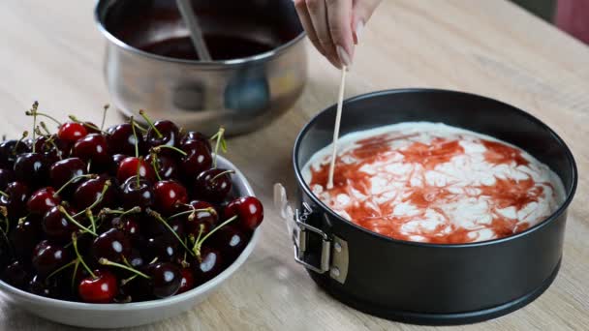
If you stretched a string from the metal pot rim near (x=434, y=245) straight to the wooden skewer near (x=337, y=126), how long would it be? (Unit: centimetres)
15.3 cm.
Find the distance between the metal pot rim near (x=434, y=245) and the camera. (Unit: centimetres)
83.8 cm.
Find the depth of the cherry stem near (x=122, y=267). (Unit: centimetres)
82.4 cm.
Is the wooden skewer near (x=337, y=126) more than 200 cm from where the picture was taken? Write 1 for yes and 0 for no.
0
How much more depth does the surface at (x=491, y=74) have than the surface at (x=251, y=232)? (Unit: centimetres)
26.1 cm.
